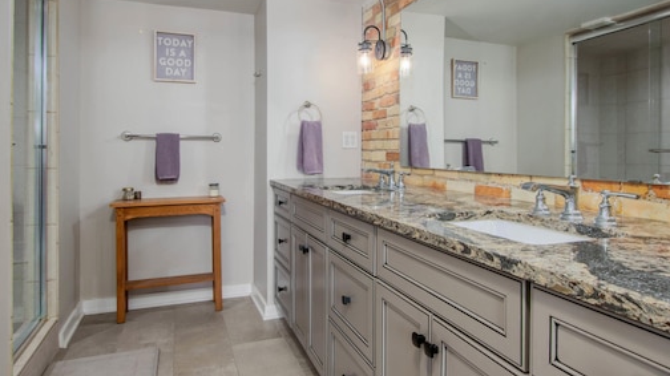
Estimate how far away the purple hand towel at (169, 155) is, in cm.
284.6
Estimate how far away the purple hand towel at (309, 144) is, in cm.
272.1
